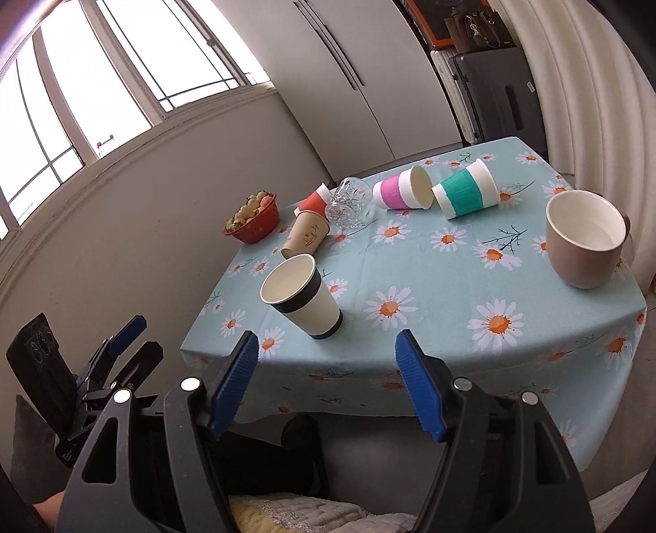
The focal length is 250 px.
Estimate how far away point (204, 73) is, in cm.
97.9
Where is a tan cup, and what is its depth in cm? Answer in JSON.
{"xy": [310, 228], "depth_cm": 45.3}
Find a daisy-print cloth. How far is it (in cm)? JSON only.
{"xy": [472, 283], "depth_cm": 25.4}
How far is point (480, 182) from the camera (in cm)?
28.2
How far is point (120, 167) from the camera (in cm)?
58.4
